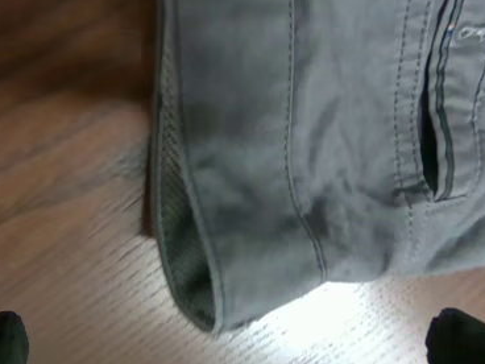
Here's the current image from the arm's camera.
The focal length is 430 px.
am I lined up on the grey fabric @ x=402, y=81 to within 1 inch
Answer:
No
What is the forward (approach-axis) distance from the jaw tips to the grey fabric? Roughly is fine. Reply in plain English.
Answer:
Looks like 4 inches.
